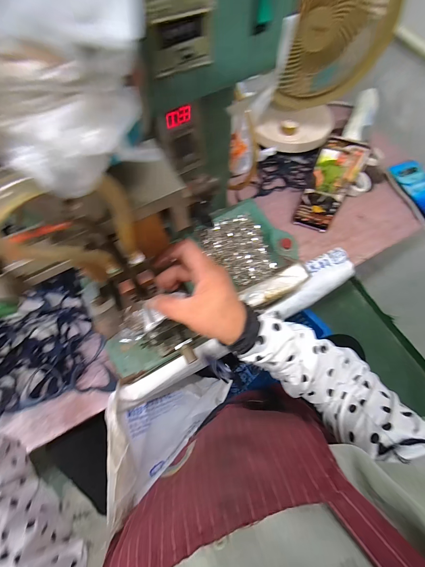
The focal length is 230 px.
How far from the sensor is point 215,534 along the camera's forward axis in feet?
0.632

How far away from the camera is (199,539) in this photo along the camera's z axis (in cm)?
19.3

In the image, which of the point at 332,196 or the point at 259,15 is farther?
the point at 332,196

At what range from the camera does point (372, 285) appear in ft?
3.745

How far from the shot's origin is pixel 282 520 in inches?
7.48

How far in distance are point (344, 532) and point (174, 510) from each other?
143mm

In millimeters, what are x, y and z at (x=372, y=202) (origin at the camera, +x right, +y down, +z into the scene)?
(355, -179, 520)

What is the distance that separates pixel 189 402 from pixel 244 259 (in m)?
0.403

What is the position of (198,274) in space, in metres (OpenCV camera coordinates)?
(-0.013, -0.009, 0.221)

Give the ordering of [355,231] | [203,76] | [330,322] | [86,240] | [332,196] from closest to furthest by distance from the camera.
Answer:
[86,240]
[203,76]
[332,196]
[355,231]
[330,322]

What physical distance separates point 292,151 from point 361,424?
0.534 metres

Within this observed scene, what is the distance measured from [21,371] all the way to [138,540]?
1.157ft

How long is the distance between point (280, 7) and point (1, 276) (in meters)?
0.274

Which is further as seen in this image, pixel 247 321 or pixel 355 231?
pixel 355 231

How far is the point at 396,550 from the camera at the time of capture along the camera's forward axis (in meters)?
0.147

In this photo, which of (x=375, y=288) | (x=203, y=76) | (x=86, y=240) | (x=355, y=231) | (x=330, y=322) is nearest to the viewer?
(x=86, y=240)

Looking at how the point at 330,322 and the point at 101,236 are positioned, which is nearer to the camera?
the point at 101,236

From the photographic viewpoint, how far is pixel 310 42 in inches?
15.13

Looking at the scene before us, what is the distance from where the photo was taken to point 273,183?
556 millimetres

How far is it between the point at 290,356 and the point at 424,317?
112.4 centimetres

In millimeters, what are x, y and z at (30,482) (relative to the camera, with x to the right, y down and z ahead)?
(-219, 239, 282)

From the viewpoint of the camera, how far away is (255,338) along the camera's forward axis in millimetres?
236

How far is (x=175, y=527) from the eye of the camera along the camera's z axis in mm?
205
